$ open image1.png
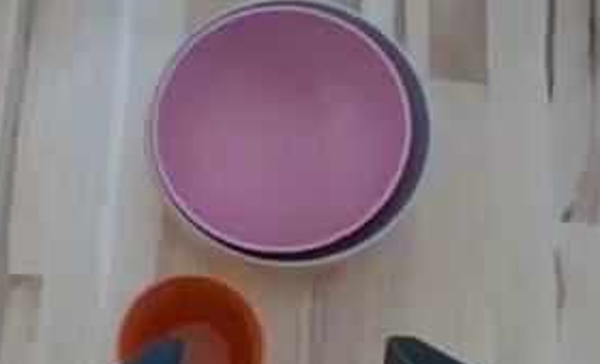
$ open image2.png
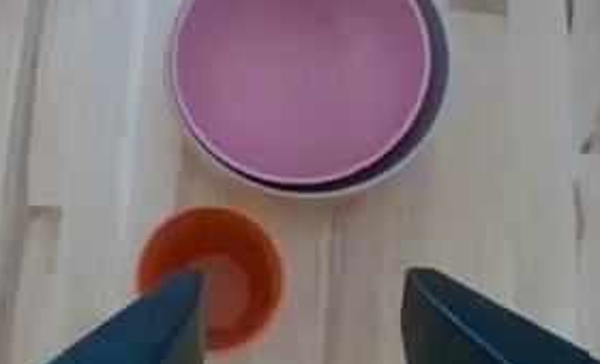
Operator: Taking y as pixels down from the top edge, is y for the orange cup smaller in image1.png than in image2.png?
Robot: No.
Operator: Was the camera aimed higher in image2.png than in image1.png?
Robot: No.
